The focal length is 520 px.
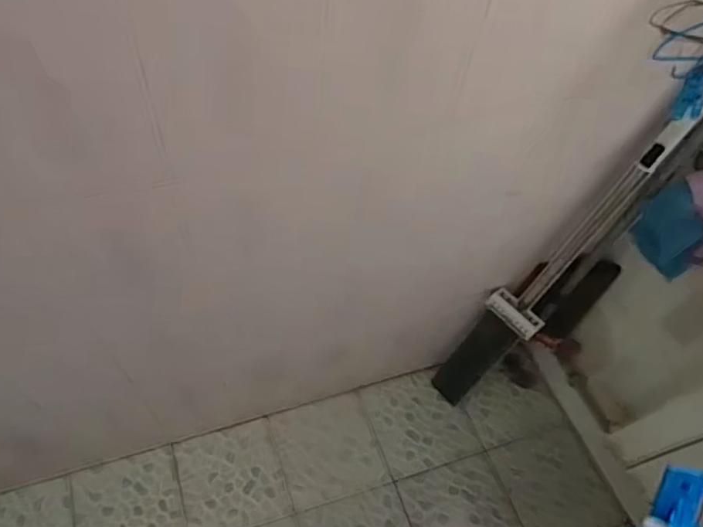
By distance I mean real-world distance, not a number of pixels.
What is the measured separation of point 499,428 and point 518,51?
3.926 feet

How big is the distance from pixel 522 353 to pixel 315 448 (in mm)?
791

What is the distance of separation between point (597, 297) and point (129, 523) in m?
1.42

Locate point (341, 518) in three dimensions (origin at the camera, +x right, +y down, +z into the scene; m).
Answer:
(-0.031, 0.737, 1.443)

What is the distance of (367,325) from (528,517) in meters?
0.80

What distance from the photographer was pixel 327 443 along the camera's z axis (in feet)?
5.16

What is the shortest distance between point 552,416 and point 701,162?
3.166ft

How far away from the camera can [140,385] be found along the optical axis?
1.03m

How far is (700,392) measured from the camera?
113.7cm

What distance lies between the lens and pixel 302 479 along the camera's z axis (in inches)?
59.47

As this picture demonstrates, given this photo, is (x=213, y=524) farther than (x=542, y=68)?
Yes

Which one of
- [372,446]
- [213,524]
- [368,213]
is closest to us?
[368,213]

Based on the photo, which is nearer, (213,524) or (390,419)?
(213,524)

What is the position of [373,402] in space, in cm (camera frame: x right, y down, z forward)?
(6.3, 43.3, 158.9)

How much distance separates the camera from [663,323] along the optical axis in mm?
1240

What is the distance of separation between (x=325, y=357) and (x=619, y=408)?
0.75 metres

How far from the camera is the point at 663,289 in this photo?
4.083 feet

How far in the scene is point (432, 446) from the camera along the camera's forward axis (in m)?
1.62

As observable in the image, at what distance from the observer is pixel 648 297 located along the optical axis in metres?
1.29

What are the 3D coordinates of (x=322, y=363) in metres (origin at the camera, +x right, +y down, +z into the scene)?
(-0.084, 0.279, 1.409)

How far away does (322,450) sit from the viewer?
1562 millimetres

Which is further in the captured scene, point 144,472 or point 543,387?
point 543,387

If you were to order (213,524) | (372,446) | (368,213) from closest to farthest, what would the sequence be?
(368,213)
(213,524)
(372,446)
